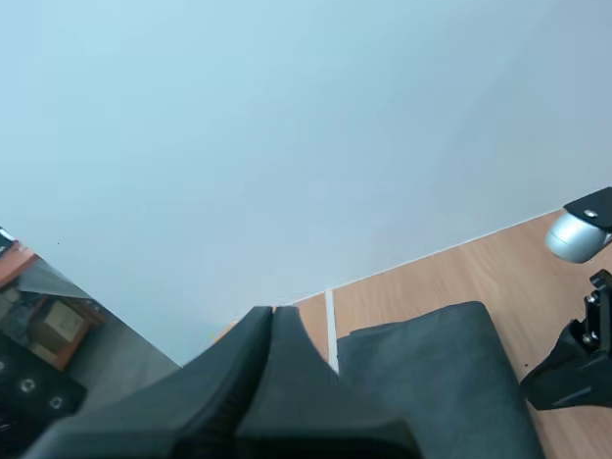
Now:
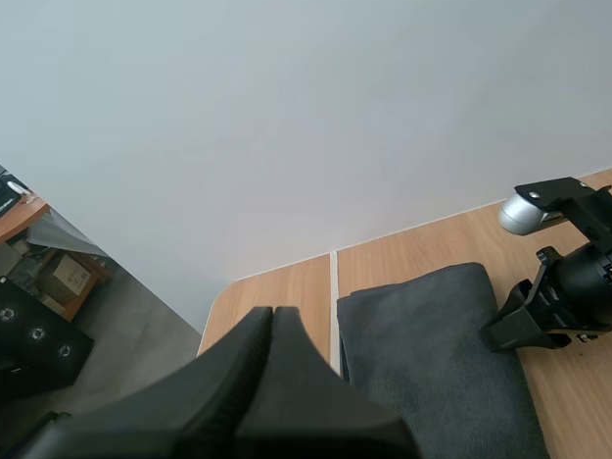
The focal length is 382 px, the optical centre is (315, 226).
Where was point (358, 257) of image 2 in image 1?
[354, 294]
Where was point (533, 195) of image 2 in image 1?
moved
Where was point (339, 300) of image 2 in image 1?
[338, 340]
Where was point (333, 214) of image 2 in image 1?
[328, 251]
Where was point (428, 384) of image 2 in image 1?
[434, 431]
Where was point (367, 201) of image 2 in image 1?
[362, 238]
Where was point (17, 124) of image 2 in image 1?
out of view
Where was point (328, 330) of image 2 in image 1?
hidden
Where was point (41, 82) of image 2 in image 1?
out of view
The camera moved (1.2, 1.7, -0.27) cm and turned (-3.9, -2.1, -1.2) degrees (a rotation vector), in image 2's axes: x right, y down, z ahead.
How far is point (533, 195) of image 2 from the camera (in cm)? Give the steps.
In image 1: it moved, so can't triangulate
Depth by eye ≈ 27.3 cm
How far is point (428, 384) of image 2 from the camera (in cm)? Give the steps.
In image 1: (434, 431)
Lens distortion: small
Corrected for the turn = (434, 431) rotated by (3.9, 2.1, 1.2) degrees = (441, 403)
Disparity in y = 403 − 384 = 19 px
Pixels from centre = 403 − 226 = 177 px
Depth = (focal length × move down − pixels from centre × move ahead) ÷ disparity = (382 × 1.7 − 177 × (-0.27)) ÷ 19 = (649.4 − (-47.79)) ÷ 19 = 697.19 ÷ 19 = 36.7 cm
